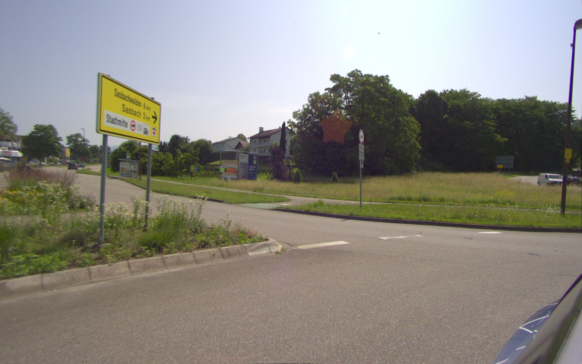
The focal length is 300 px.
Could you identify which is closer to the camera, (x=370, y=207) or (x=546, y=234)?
(x=546, y=234)

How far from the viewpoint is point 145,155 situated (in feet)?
188

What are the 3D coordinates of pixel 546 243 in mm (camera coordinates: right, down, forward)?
(6449, 1549, 7485)

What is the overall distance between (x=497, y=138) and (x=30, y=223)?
9359 cm

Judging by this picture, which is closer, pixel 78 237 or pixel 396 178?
pixel 78 237

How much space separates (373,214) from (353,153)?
141 ft

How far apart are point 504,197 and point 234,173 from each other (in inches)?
1248

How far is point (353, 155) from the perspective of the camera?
5239 cm

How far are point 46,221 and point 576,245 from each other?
12104mm

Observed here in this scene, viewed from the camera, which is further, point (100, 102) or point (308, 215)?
point (308, 215)

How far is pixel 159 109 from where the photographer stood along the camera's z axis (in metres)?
7.45

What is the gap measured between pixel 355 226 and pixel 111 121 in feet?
23.0

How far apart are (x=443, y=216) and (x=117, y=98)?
34.0 ft

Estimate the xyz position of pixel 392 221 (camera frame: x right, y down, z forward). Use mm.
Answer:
(3777, 1476, 10757)

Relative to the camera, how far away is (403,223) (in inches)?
401

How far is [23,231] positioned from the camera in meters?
6.23

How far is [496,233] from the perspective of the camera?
347 inches

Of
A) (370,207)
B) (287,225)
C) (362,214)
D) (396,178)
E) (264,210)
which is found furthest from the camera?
(396,178)

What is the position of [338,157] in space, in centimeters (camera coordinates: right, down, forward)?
(917, -365, 5421)

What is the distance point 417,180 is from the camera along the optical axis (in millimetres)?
41991

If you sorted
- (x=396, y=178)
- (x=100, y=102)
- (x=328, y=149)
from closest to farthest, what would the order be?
(x=100, y=102)
(x=396, y=178)
(x=328, y=149)

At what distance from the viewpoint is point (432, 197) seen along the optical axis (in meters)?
20.0

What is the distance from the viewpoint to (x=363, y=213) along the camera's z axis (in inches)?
450
